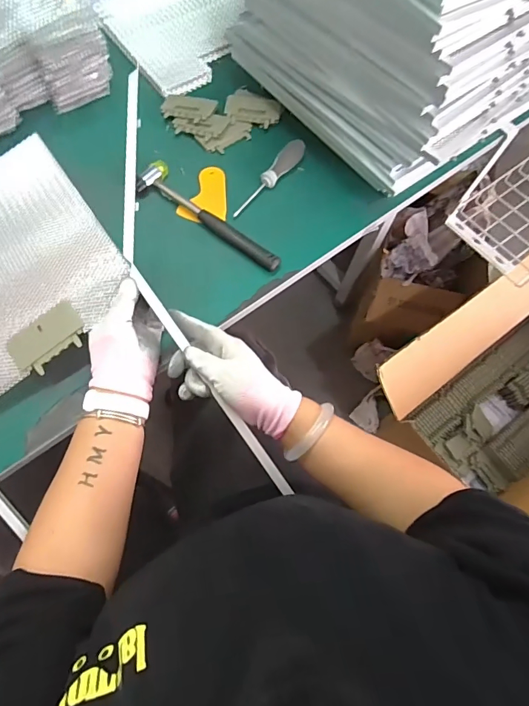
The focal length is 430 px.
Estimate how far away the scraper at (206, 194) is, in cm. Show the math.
Opposite edges: (199, 172), (199, 222)
Real span across the view ≈ 7.3 cm
Apparent span = 222 − 172 = 50 px
Distance from the camera = focal length × real span ÷ apparent span = 430 × 7.3 ÷ 50 = 62.8 cm
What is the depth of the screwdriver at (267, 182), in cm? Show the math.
Opposite edges: (303, 141), (233, 217)
Real span across the view ≈ 14.8 cm
Apparent span = √((303 − 233)² + (217 − 141)²) = 103 px
Distance from the camera = focal length × real span ÷ apparent span = 430 × 14.8 ÷ 103 = 61.8 cm
